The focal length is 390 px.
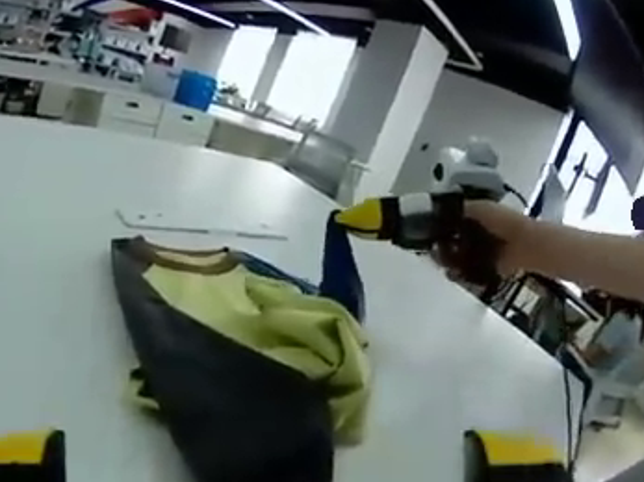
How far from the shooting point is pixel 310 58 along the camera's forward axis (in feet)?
19.547

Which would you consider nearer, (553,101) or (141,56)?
(553,101)

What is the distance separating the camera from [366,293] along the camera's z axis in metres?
0.602

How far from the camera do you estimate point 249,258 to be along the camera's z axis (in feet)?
1.690

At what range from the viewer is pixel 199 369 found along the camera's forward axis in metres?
0.250

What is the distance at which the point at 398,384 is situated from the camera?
39.9 centimetres

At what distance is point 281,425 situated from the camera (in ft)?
0.746

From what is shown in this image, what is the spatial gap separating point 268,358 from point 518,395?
16.96 inches

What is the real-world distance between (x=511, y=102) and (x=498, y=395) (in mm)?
5276

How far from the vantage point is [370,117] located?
4600mm

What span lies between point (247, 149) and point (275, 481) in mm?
3223

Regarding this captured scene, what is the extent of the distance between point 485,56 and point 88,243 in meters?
5.272

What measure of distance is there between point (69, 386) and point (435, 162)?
5.577m

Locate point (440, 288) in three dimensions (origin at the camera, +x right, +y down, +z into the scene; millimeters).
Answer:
(263, 99, 828)

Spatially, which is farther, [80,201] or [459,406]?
[80,201]

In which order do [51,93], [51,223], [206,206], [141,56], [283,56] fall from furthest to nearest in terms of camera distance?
[283,56] > [141,56] > [51,93] > [206,206] > [51,223]

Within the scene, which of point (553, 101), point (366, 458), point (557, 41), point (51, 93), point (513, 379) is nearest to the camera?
point (366, 458)

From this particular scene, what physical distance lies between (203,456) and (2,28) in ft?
22.969

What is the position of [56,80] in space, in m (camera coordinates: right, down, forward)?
(-1.549, -1.023, 1.819)

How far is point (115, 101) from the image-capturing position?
2023mm

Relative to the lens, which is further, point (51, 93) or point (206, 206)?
point (51, 93)

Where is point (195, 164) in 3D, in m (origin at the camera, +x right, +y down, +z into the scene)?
(-0.307, -0.195, 0.920)

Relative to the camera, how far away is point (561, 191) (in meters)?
1.021
